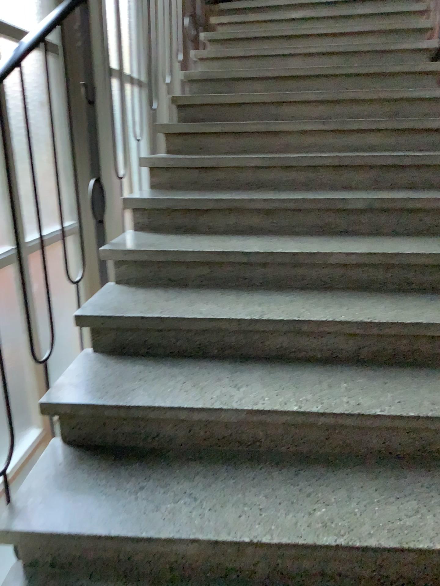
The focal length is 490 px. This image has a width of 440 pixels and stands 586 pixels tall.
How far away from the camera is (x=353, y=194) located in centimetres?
212

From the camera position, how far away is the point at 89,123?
241 cm

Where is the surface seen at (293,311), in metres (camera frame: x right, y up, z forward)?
(0.26, -0.09, 1.70)

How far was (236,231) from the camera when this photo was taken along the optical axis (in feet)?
6.99

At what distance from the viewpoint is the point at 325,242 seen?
196 centimetres

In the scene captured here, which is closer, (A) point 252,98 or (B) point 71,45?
(B) point 71,45

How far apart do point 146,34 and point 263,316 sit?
201 cm

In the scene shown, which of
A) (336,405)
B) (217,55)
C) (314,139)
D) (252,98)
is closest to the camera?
(336,405)

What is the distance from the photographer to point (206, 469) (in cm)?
136

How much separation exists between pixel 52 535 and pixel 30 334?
67cm

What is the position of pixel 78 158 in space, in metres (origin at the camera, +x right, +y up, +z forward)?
(-0.75, 0.68, 2.57)

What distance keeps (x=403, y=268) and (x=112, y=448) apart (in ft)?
4.03

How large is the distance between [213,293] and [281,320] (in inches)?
13.4

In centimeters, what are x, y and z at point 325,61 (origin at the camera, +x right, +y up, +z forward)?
(70, 149, 321)

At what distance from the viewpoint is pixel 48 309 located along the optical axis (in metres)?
1.66

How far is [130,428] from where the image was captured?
144 cm

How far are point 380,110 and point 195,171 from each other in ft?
3.76

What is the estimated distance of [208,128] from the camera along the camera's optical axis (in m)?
2.78

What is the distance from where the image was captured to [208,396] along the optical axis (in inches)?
56.6

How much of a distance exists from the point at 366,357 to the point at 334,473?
44cm

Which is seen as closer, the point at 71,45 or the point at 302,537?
the point at 302,537

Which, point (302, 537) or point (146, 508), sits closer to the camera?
point (302, 537)

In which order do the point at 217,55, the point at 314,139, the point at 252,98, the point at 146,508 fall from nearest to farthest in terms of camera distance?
the point at 146,508
the point at 314,139
the point at 252,98
the point at 217,55
